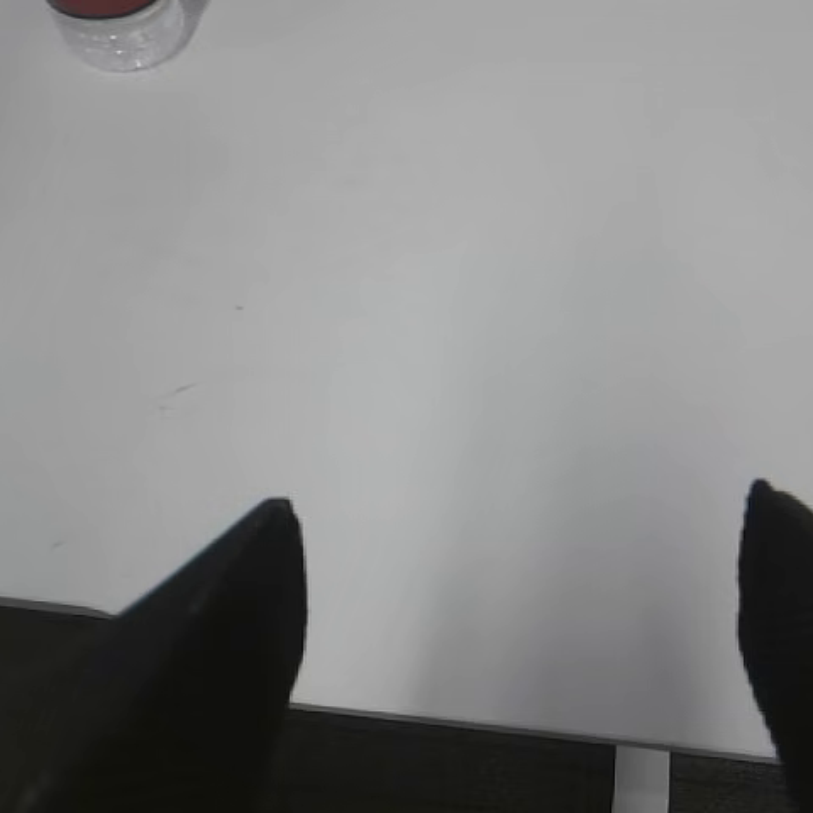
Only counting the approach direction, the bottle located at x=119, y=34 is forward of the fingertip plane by 36 centimeters.
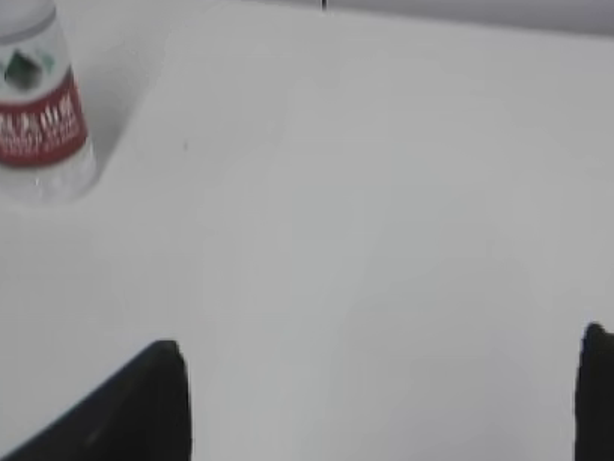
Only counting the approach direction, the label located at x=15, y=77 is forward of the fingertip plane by 32 centimeters.
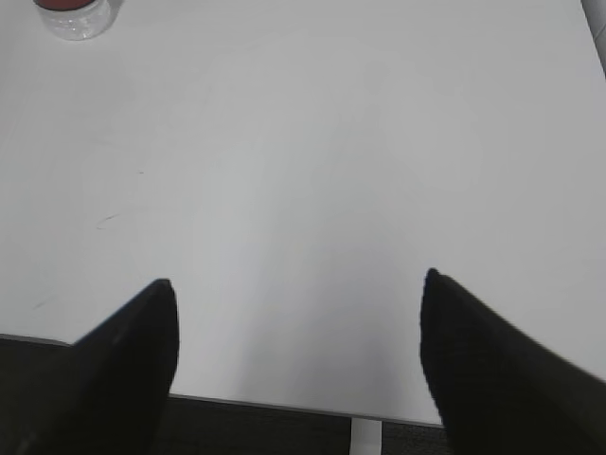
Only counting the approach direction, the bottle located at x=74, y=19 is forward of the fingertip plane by 35 centimeters.
